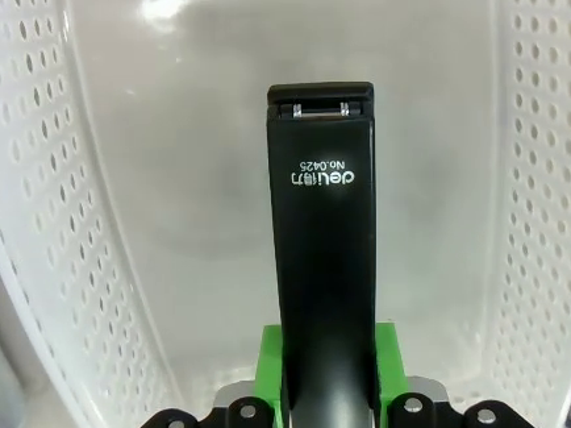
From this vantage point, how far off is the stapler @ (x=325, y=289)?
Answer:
Maybe 13.4 centimetres.
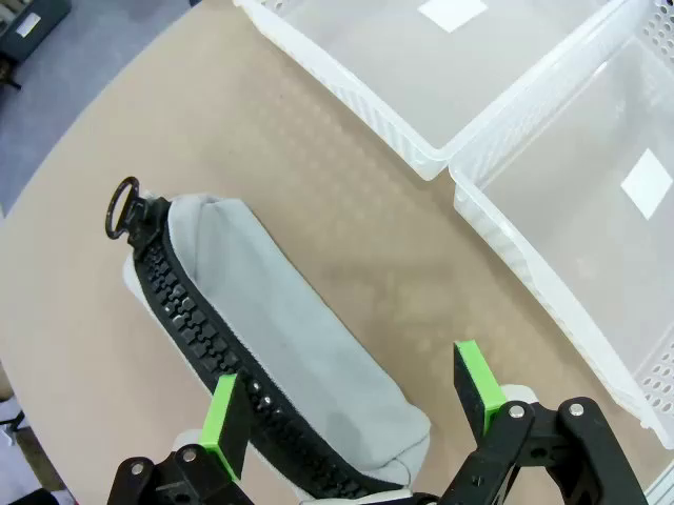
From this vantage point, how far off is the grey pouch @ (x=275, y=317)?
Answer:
Maybe 23.2 centimetres.
